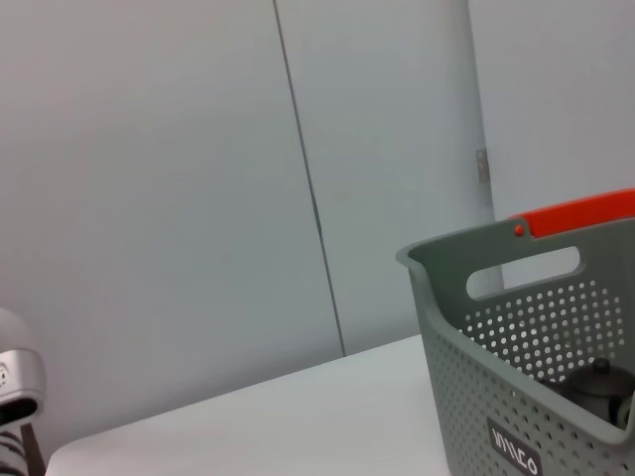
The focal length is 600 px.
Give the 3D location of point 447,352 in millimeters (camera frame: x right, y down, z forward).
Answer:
(86, 77, 417)

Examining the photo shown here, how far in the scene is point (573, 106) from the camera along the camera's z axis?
26.02 inches

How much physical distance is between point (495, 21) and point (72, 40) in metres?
0.502

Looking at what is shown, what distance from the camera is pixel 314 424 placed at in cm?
64.5

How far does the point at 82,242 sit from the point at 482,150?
0.533m

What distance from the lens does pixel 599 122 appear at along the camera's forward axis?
2.073 ft

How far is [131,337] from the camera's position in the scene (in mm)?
760

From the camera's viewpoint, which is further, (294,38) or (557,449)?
(294,38)

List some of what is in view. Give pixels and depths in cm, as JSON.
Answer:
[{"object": "storage bin", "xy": [536, 397], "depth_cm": 29.8}]

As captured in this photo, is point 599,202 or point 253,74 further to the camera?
point 253,74

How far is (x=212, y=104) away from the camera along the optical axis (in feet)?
2.434

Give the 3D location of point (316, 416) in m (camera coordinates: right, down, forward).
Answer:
(-0.008, 0.193, 0.664)

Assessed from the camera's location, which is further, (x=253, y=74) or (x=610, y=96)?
(x=253, y=74)

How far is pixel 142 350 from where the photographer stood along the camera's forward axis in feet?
2.513

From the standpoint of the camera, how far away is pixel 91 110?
70.7 cm

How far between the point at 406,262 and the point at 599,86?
0.329 metres

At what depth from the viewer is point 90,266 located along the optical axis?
0.734 meters

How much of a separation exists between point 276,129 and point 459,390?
1.507 ft
